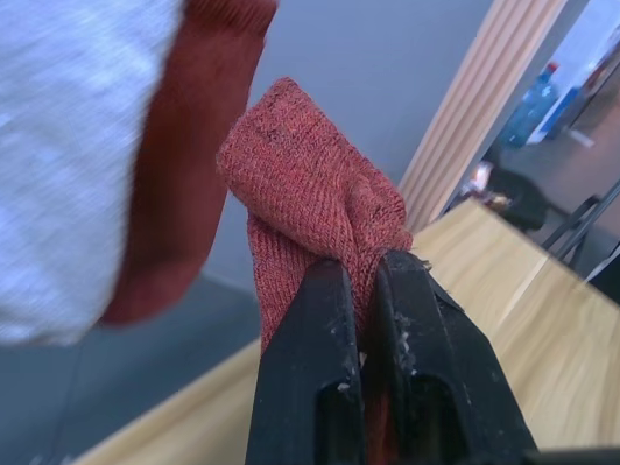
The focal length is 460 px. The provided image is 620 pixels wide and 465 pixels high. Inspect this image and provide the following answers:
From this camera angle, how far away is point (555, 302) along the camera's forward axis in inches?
15.10

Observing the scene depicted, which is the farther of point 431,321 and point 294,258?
point 294,258

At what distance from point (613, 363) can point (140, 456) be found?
34.6 centimetres

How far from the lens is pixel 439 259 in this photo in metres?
0.367

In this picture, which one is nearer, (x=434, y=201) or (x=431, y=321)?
(x=431, y=321)

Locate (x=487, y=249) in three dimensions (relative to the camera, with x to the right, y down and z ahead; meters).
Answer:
(0.161, 0.016, 0.410)

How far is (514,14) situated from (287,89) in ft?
0.958

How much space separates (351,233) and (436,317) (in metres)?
0.028

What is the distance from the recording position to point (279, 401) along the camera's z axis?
0.199ft

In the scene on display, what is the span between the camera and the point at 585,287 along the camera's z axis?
0.424 metres

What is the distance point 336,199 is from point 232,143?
25mm

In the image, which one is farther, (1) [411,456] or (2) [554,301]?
(2) [554,301]

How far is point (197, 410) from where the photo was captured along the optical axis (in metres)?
0.205

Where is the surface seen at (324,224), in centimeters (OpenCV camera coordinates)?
(0.3, -0.2, 9.2)

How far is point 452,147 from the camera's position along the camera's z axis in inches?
15.12

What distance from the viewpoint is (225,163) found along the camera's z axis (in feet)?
0.320

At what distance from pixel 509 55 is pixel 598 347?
238 mm

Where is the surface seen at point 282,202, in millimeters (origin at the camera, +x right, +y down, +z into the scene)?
(-5, -6, 93)

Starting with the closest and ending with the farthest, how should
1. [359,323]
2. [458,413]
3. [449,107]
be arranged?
[458,413] < [359,323] < [449,107]

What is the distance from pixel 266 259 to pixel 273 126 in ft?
0.096

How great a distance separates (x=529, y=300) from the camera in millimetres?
371

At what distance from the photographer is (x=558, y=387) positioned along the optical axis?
0.991 feet

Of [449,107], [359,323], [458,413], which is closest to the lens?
[458,413]
